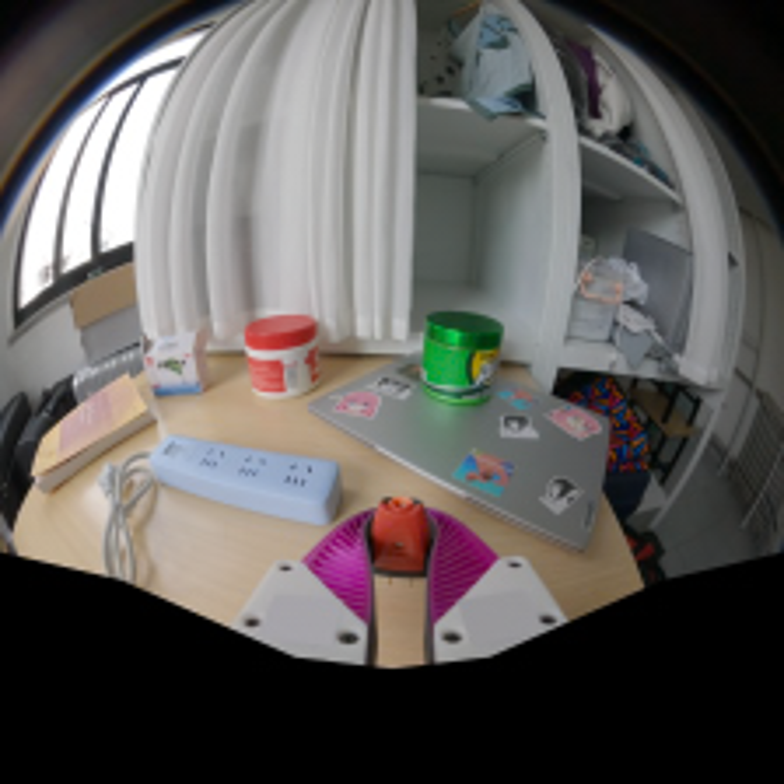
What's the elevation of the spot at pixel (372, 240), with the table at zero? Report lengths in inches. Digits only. 7.4
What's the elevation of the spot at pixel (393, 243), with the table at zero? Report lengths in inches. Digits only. 7.2
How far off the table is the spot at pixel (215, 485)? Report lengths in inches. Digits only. 1.0
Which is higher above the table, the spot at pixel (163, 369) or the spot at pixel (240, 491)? spot at pixel (163, 369)
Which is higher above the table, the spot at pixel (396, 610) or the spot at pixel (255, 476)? spot at pixel (255, 476)
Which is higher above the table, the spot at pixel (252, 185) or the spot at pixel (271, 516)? spot at pixel (252, 185)
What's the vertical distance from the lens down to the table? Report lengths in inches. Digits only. 7.6
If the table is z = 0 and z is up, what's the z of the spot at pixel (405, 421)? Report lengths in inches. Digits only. 0.6
